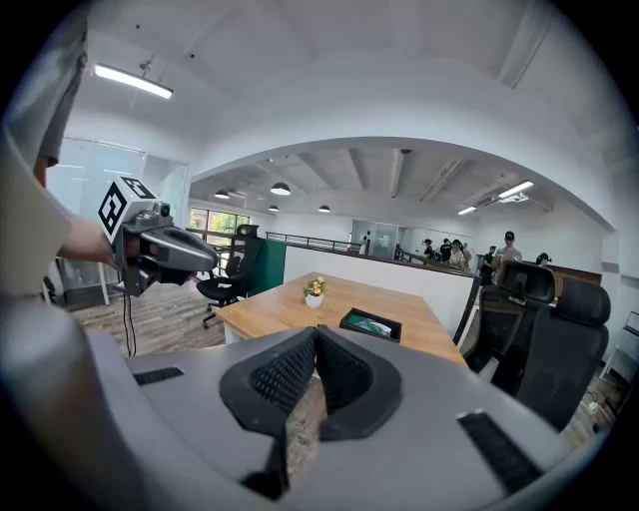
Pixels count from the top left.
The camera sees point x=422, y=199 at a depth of 5.1 meters.
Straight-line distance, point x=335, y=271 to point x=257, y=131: 2.3 meters.
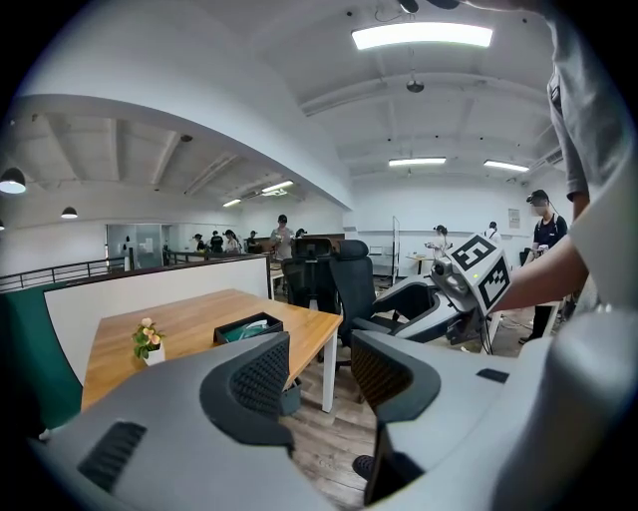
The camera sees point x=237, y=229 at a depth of 5.7 meters.
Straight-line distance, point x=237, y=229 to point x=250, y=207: 1.1 meters.
